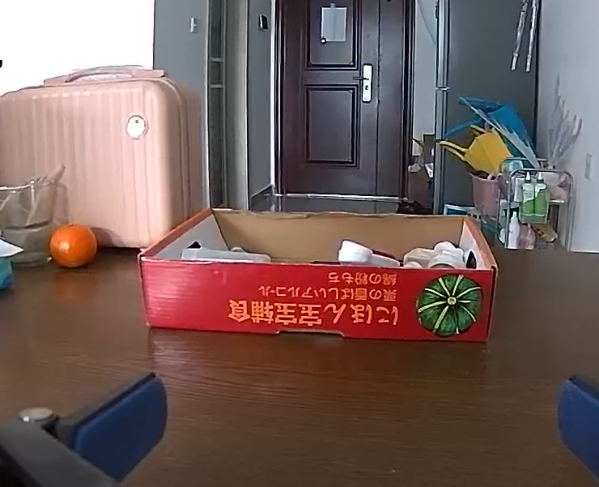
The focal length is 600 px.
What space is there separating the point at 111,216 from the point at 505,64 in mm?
2775

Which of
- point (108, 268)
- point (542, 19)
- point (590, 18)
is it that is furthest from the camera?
point (542, 19)

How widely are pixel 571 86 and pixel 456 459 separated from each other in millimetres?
2251

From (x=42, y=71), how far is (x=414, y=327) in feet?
10.420

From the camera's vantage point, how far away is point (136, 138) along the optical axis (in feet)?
2.538

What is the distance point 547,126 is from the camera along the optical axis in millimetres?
2736

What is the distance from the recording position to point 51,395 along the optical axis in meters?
0.439

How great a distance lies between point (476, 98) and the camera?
9.920ft

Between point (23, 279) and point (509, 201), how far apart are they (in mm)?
1891

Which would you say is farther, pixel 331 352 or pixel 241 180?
pixel 241 180

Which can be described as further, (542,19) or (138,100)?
(542,19)

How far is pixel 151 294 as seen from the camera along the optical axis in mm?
561

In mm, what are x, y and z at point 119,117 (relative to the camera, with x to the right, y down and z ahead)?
(-243, -166, 770)

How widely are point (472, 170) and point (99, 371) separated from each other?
2.753m

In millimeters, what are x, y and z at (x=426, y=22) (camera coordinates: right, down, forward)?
(1016, -1814, 4634)

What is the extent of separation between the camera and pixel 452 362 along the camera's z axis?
490mm

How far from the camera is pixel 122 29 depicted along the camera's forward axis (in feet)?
9.653

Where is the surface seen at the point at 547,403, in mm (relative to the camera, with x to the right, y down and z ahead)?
(183, 120, 413)

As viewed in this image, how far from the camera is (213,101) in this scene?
405.4 centimetres

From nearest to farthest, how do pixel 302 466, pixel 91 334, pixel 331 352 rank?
pixel 302 466, pixel 331 352, pixel 91 334

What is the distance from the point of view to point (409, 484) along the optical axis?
1.092 feet

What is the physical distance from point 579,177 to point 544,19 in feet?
3.833
